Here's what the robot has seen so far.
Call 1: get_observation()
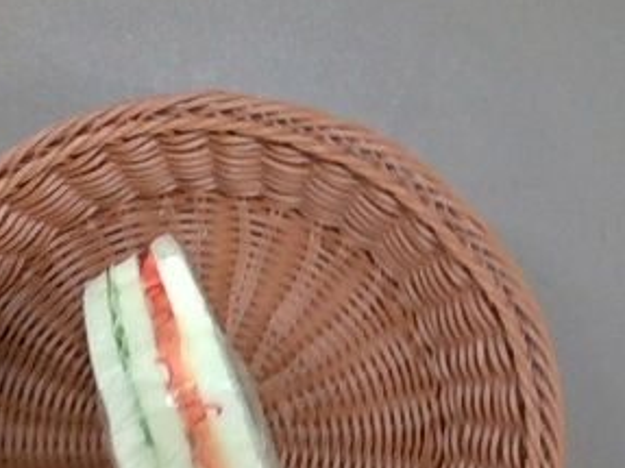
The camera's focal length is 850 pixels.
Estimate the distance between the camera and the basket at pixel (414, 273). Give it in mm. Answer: 368
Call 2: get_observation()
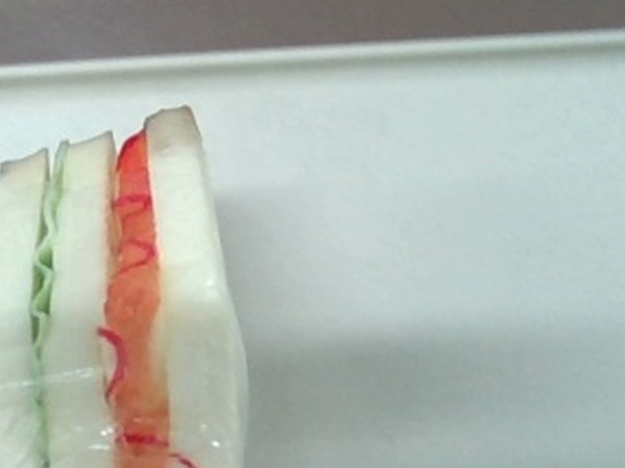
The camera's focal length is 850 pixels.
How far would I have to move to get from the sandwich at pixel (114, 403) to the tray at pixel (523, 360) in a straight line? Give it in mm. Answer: 193
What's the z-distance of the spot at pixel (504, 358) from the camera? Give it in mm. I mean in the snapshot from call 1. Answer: 349
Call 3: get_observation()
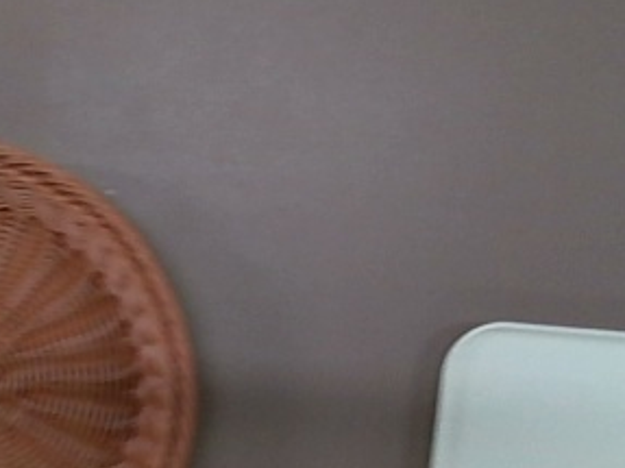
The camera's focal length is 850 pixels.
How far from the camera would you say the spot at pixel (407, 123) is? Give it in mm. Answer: 536
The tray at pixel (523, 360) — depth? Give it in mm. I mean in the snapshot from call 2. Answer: 293
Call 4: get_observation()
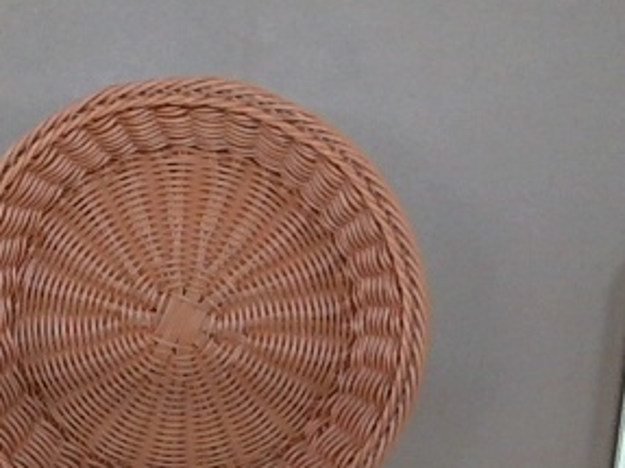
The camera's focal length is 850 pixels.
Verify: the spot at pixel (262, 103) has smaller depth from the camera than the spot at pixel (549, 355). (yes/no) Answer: Yes
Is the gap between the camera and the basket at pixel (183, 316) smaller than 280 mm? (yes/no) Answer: No
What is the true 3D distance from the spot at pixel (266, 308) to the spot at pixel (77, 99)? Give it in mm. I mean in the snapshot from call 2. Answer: 90
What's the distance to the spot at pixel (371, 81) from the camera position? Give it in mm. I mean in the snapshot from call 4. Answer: 563
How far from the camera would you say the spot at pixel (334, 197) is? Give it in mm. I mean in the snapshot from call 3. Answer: 532
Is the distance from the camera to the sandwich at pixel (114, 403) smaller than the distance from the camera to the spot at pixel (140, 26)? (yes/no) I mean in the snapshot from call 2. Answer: Yes
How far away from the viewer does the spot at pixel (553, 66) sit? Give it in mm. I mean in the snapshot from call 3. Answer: 544
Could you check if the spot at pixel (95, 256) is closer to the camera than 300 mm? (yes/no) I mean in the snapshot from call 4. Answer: No
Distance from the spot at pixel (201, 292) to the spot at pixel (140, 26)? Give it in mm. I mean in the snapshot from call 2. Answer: 155
